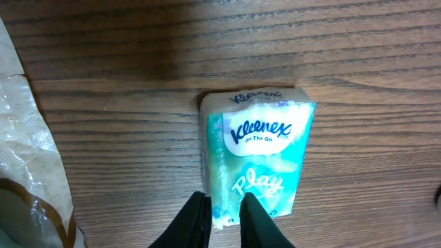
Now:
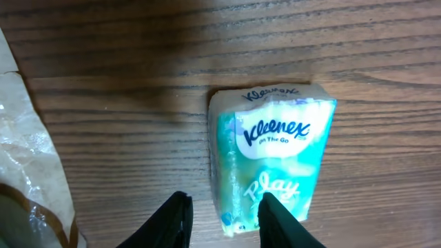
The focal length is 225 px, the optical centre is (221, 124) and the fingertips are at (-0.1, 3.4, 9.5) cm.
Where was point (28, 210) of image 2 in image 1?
[30, 204]
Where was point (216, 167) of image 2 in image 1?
[207, 163]
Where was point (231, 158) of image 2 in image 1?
[219, 155]
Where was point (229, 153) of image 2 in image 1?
[218, 151]
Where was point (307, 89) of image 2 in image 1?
[289, 93]
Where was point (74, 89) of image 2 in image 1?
[75, 90]
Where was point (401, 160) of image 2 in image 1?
[380, 159]
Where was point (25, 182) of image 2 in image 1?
[28, 178]
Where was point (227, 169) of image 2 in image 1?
[215, 165]
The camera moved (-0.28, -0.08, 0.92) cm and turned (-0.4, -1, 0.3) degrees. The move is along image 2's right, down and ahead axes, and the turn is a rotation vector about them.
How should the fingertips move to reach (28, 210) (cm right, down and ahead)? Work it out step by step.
Match in image 1: (30, 204)
Lens distortion: small
With the camera's turn undone = (30, 204) rotated by (0.4, 1, -0.3) degrees = (38, 202)
Disparity in x = 38 - 28 = 10 px
Pixels from centre = 38 - 221 = -183 px
Depth = (focal length · move right - pixels from centre · move ahead) / disparity = (225 · (-0.28) - (-183) · 0.92) / 10 = (-63 - (-168.36)) / 10 = 105.36 / 10 = 10.5 cm
Right of the camera = (x - centre x) · depth / focal length = (28 - 221) · 10.5 / 225 = -9.0 cm
Down from the camera = (y - centre y) · depth / focal length = (210 - 124) · 10.5 / 225 = 4.0 cm
Offset = (right, down, depth) - fingertips = (-9.0, 4.0, 10.5) - (-0.1, 3.4, 9.5) = (-8.9, 0.6, 1.0) cm
Is that point where the fingertips would close? no
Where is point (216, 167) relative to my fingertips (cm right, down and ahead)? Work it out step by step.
Match in image 1: (207, 163)
Lens distortion: small
With the camera's turn undone = (207, 163) rotated by (0.4, 1, -0.3) degrees = (211, 161)
Disparity in y = 161 - 167 = -6 px, too small to triangulate
Estimated depth ≈ 10.1 cm
Right of the camera = (x - centre x) · depth / focal length = (216 - 221) · 10.1 / 225 = -0.2 cm
Down from the camera = (y - centre y) · depth / focal length = (167 - 124) · 10.1 / 225 = 1.9 cm
Offset = (right, down, depth) - fingertips = (-0.2, 1.9, 10.1) - (-0.1, 3.4, 9.5) = (-0.1, -1.5, 0.6) cm
Is that point where the fingertips would close? maybe
